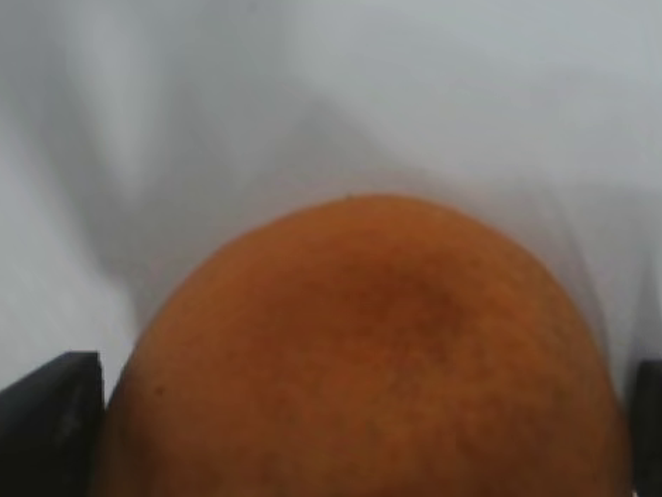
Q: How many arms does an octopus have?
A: Eight arms
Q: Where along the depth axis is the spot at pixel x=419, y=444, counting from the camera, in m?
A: about 0.092 metres
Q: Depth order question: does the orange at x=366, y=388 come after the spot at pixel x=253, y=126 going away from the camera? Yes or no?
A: no
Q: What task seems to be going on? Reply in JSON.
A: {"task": "gripping or reaching for a rounded, orange-brown object"}
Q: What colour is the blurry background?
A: The background is a pale grey-white.
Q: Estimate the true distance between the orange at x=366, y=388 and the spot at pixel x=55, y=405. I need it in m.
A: about 0.044 metres
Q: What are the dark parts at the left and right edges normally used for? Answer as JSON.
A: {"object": "gripper fingers", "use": "grasping and holding things"}
